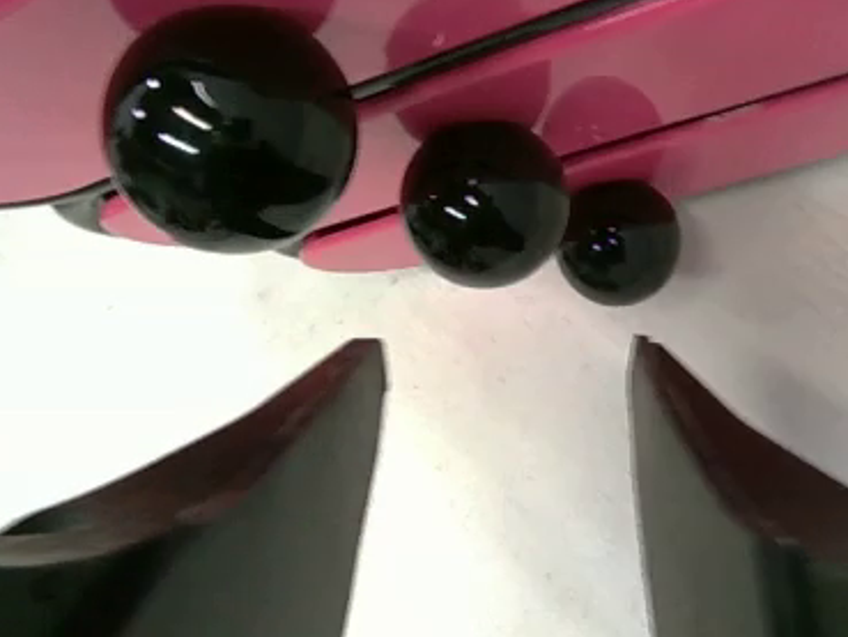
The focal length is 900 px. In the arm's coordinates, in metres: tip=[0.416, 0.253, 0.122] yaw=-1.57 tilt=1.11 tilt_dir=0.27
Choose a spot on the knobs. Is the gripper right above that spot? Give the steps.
Knobs: at (481, 201)
Spot straight below the gripper: (695, 382)
Offset right in the image: about -0.002 m
Offset up in the image: about 0.026 m
Image right, in the arm's axes = (cos(yaw), sin(yaw)) = (cos(-1.57), sin(-1.57)) = (0.001, -1.000)
Image up, in the arm's axes = (-sin(yaw), cos(yaw)) = (1.000, 0.001)
Move = offset right * image right + offset up * image up = -0.002 * (0.001, -1.000) + 0.026 * (1.000, 0.001) = (0.026, 0.002) m
New position = tip + move = (0.416, 0.253) + (0.026, 0.002) = (0.442, 0.255) m
Length of the move = sqrt(0.026^2 + 0.002^2) = 0.026 m
Lined up (within 0.02 m)? 0.026 >= 0.02, so no
